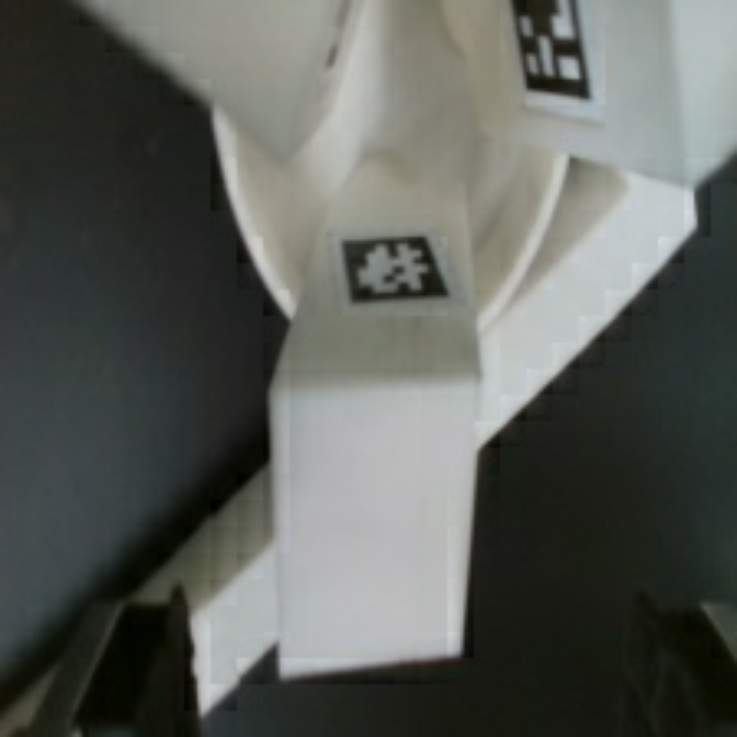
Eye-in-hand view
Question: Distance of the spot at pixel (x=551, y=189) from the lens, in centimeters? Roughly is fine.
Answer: Around 15 centimeters.

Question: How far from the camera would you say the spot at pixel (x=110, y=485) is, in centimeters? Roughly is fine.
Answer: Around 18 centimeters.

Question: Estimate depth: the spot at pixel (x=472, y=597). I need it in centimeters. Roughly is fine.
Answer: Around 23 centimeters.

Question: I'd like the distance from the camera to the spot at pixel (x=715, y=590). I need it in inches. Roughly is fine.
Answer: Around 10 inches.

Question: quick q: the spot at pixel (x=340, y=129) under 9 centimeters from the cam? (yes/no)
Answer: No.

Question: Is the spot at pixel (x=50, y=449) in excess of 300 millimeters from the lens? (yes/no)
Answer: No.

